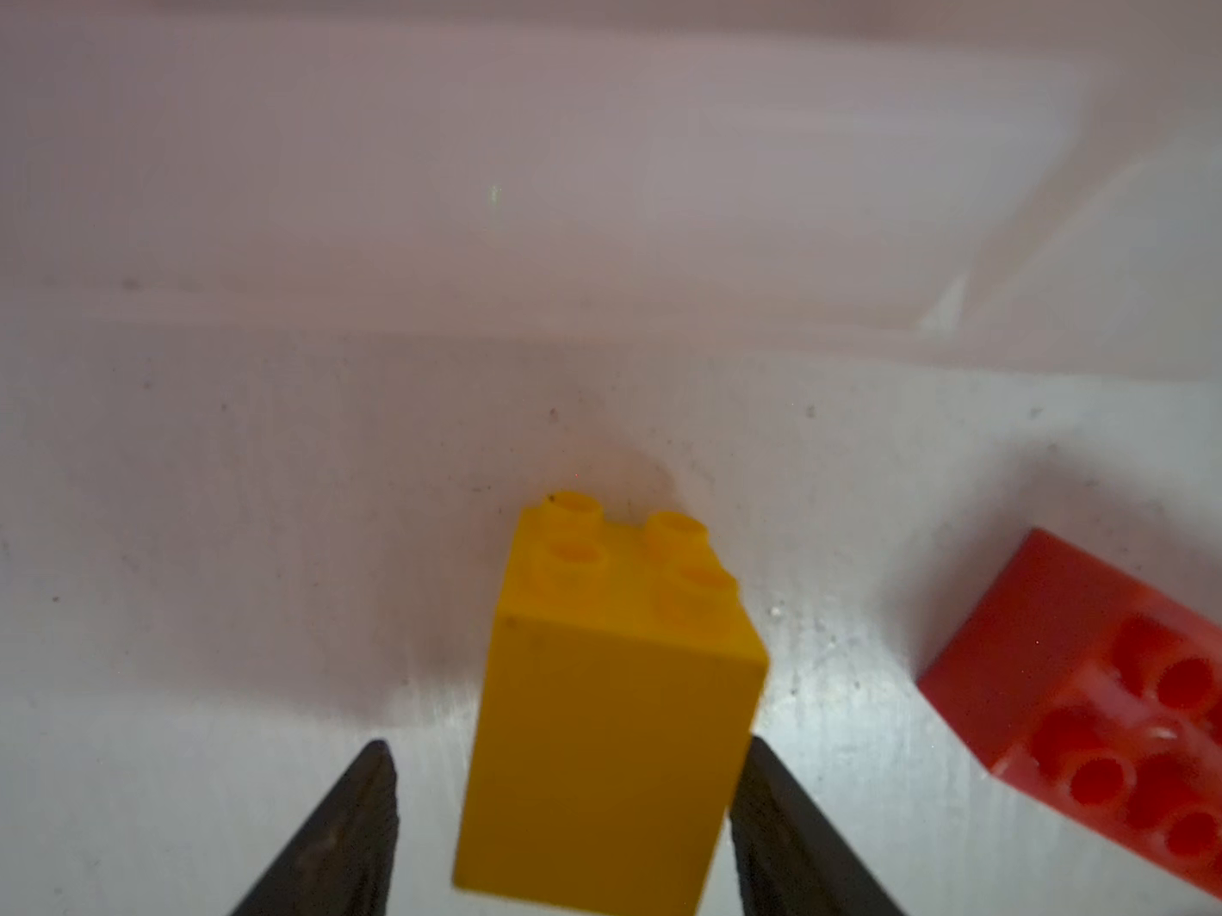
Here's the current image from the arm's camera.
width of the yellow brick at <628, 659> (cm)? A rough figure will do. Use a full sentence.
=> The width of the yellow brick at <628, 659> is 3 centimeters.
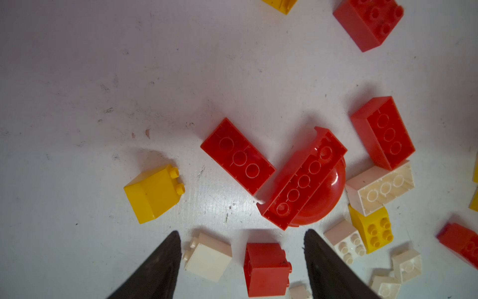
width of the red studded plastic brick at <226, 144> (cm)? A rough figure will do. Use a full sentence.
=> The width of the red studded plastic brick at <226, 144> is 3 centimeters.
